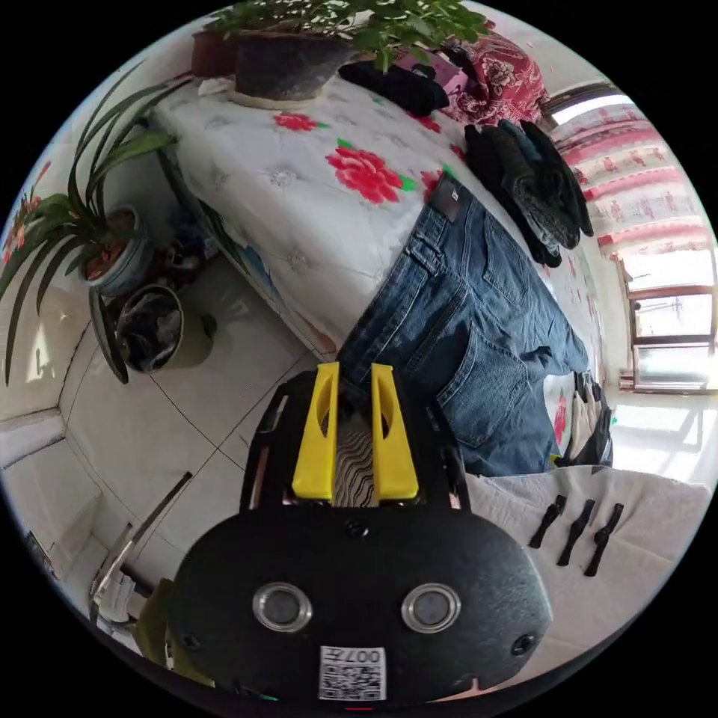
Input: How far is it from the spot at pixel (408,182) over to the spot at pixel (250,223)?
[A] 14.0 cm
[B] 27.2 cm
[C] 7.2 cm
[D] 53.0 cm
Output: B
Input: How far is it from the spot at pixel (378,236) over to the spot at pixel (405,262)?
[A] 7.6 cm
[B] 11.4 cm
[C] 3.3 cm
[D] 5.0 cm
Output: D
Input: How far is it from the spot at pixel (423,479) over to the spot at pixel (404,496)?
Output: 0.9 cm.
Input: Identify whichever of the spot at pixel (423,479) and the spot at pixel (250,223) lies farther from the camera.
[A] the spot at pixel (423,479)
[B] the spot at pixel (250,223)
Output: B
